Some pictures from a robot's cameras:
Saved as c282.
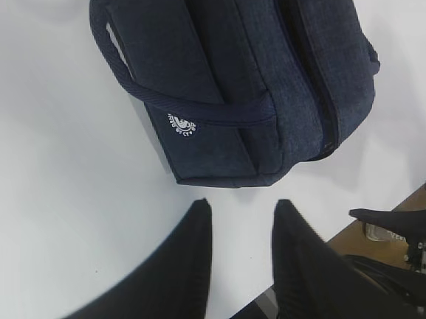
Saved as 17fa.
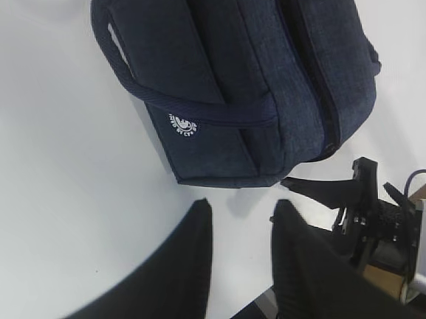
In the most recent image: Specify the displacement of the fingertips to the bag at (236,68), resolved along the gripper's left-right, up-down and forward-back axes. Left 0.3 cm; up 2.8 cm; forward 13.6 cm
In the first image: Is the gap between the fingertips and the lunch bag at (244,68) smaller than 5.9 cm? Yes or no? No
